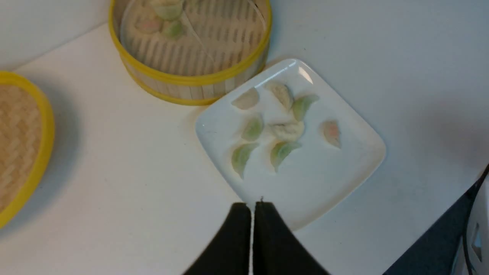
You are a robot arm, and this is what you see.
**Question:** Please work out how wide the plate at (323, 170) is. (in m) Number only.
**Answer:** 0.228

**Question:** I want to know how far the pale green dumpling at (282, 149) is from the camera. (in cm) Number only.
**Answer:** 50.3

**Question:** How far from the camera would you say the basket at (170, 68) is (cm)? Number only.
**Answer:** 54.3

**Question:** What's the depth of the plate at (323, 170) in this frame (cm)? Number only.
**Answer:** 51.1

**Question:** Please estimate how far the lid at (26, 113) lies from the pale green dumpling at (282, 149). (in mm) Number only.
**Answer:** 361

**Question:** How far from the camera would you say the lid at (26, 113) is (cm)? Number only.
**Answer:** 47.7

